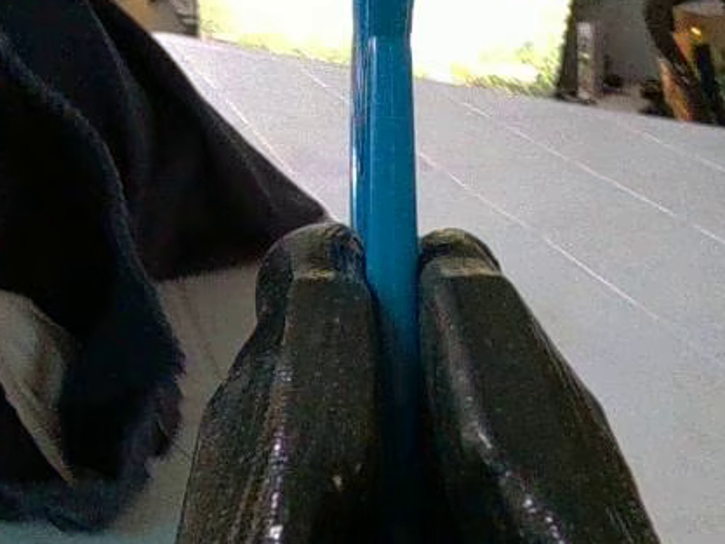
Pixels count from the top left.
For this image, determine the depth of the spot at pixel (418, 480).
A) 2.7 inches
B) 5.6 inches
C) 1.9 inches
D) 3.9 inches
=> A) 2.7 inches
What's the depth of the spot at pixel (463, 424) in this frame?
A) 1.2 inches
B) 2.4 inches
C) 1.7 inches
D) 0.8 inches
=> B) 2.4 inches
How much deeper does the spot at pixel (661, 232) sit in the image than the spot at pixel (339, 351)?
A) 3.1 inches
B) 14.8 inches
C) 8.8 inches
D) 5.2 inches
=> B) 14.8 inches
